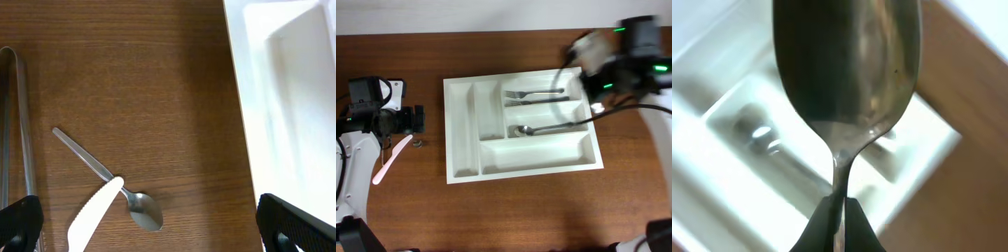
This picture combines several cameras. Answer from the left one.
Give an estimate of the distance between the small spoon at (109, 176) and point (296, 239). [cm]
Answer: 17.7cm
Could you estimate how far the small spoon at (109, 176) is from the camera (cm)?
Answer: 22.1cm
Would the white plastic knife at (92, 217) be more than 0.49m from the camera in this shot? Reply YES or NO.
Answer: NO
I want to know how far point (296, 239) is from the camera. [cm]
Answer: 7.4cm
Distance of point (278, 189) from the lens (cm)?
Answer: 24.2cm
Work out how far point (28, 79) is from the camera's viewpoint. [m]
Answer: 0.220m
